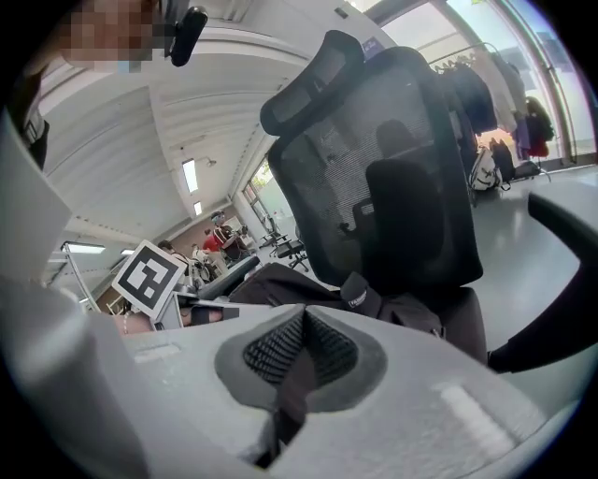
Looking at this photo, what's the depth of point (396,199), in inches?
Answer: 10.0 in or so.
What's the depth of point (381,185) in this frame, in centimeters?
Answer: I'd estimate 26.6 cm.
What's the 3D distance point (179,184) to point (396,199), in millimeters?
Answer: Estimated: 3554 mm.
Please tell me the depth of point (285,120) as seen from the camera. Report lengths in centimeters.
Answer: That's 36.3 cm.
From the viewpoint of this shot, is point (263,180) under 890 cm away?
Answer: Yep.
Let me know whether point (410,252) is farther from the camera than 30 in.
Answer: Nope.
